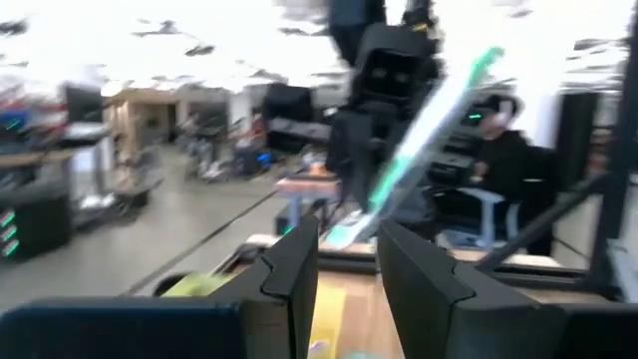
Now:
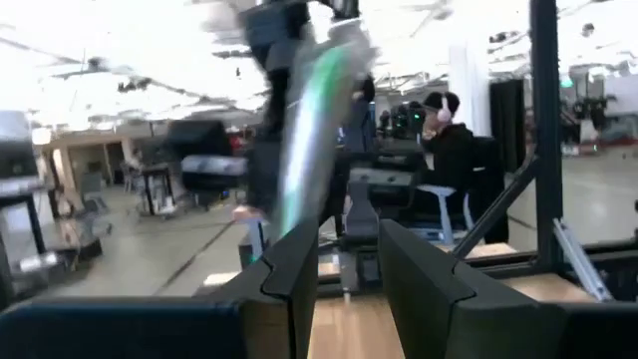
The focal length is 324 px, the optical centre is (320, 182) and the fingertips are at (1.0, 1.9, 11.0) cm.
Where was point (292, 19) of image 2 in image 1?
[372, 2]
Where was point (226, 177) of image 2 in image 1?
[305, 140]
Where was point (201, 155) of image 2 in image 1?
[287, 118]
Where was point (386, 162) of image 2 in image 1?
[449, 145]
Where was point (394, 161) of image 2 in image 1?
[456, 144]
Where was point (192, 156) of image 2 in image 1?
[281, 117]
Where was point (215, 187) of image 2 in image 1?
[289, 149]
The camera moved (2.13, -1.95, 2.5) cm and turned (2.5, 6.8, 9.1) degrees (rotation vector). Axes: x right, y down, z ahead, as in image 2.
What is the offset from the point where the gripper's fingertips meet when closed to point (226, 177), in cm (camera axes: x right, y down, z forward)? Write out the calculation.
Same point in image 1: (305, 140)
Lens distortion: small
Corrected for the turn = (305, 140) rotated by (-2.5, -6.8, -9.1) degrees = (261, 160)
Disparity in x = 261 - 226 = 35 px
Pixels from centre = 261 - 320 = -59 px
Depth = (focal length * move right - pixels from centre * move ahead) / disparity = (324 * 2.13 - (-59) * 2.5) / 35 = (690.12 - (-147.5)) / 35 = 837.62 / 35 = 23.9 cm
Right of the camera = (x - centre x) * depth / focal length = (226 - 320) * 23.9 / 324 = -6.9 cm
Down from the camera = (y - centre y) * depth / focal length = (177 - 182) * 23.9 / 324 = -0.4 cm
From the fingertips = (right, down, depth) - fingertips = (-6.9, -0.4, 23.9) - (1.0, 1.9, 11.0) = (-7.9, -2.3, 12.9) cm
Between the fingers? no
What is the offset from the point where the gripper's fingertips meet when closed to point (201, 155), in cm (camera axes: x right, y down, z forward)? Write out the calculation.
Same point in image 1: (287, 118)
Lens distortion: small
Corrected for the turn = (287, 118) rotated by (-2.5, -6.8, -9.1) degrees = (239, 141)
Disparity in x = 239 - 201 = 38 px
Pixels from centre = 239 - 320 = -81 px
Depth = (focal length * move right - pixels from centre * move ahead) / disparity = (324 * 2.13 - (-81) * 2.5) / 38 = (690.12 - (-202.5)) / 38 = 892.62 / 38 = 23.5 cm
Right of the camera = (x - centre x) * depth / focal length = (201 - 320) * 23.5 / 324 = -8.6 cm
Down from the camera = (y - centre y) * depth / focal length = (155 - 182) * 23.5 / 324 = -2.0 cm
From the fingertips = (right, down, depth) - fingertips = (-8.6, -2.0, 23.5) - (1.0, 1.9, 11.0) = (-9.6, -3.9, 12.5) cm
Between the fingers? no
